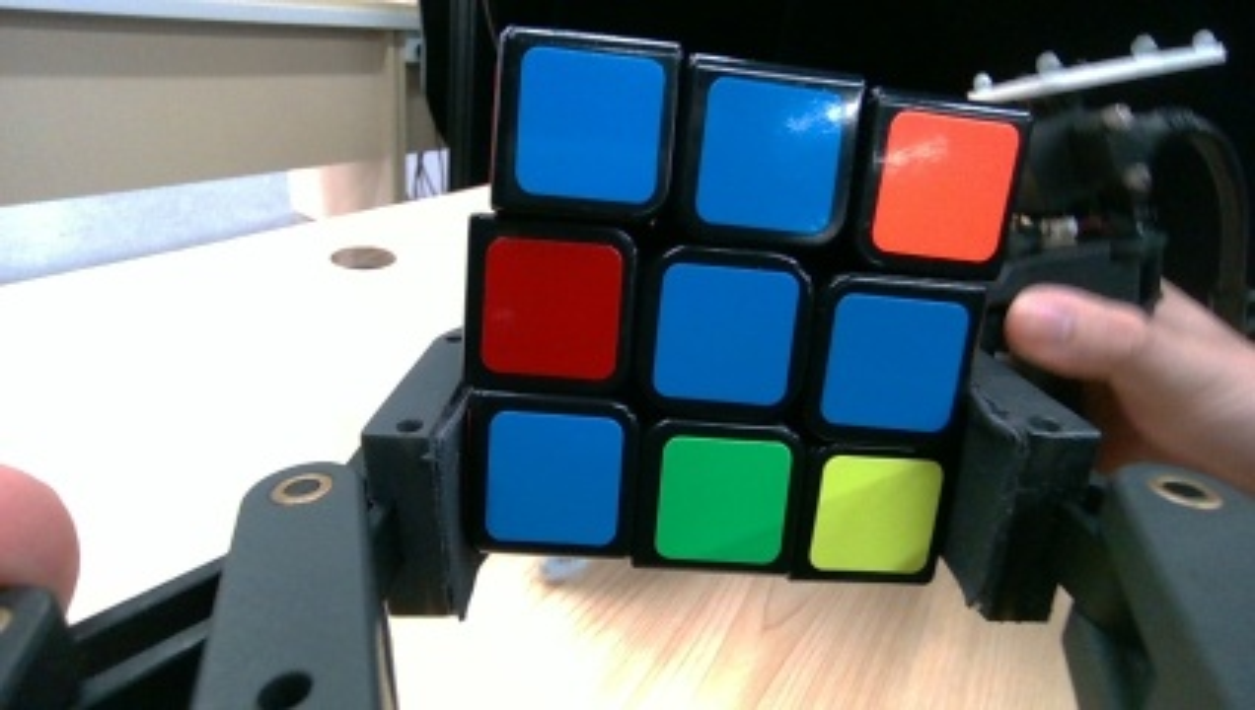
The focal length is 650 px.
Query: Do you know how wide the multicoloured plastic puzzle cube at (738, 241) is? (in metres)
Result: approximately 0.064 metres
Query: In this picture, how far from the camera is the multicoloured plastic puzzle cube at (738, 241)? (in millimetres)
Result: approximately 79 millimetres
